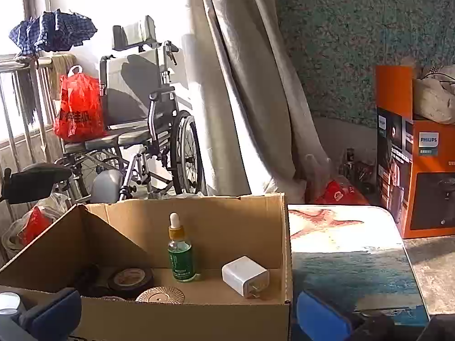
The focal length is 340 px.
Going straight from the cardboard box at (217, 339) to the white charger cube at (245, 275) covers 0.166 metres.
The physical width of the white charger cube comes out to 0.062 metres.
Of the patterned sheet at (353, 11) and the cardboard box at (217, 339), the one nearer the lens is the cardboard box.
